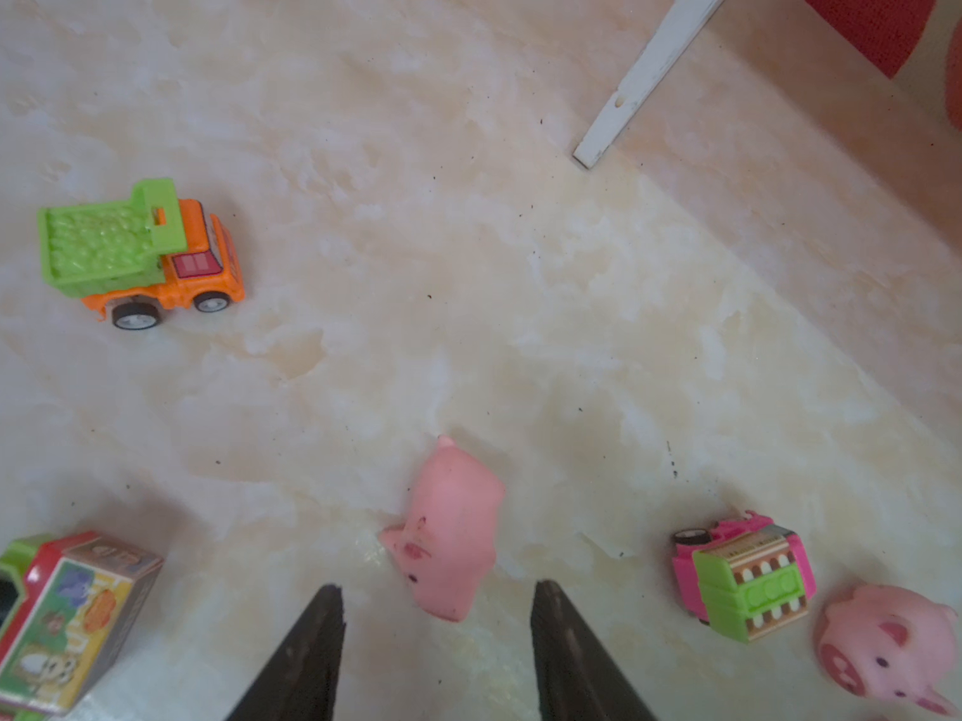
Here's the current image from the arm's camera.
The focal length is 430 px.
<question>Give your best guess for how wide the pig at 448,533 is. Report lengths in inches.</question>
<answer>1.2 inches or so.</answer>
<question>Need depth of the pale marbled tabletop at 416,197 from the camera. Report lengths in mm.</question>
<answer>188 millimeters or so.</answer>
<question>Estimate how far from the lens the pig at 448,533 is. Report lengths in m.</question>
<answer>The camera is 0.129 meters from the pig at 448,533.</answer>
